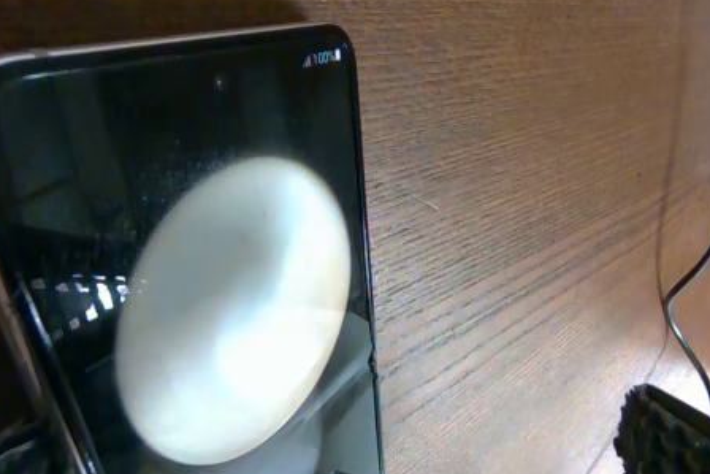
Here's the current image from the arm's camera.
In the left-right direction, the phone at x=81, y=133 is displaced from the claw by 4.2 centimeters to the left.
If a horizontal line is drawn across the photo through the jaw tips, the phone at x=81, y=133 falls above it.
